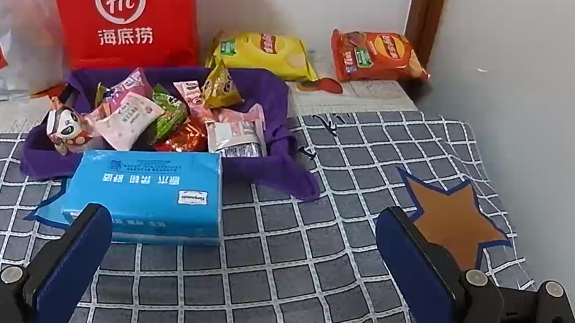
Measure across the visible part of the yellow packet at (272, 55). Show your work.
True span ≈ 17.0 cm
Opposite edges: (213, 46), (308, 61)
Span in pixels = √((308 − 213)² + (61 − 46)²) = 96 px
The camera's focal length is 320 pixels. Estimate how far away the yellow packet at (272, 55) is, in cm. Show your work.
Depth = focal length × true span ÷ span in pixels = 320 × 17.0 ÷ 96 = 56.7 cm
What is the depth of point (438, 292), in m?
0.062
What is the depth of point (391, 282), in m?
0.265
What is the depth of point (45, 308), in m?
0.057
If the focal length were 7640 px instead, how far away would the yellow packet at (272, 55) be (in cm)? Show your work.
Depth = focal length × true span ÷ span in pixels = 7640 × 17.0 ÷ 96 = 1352.9 cm
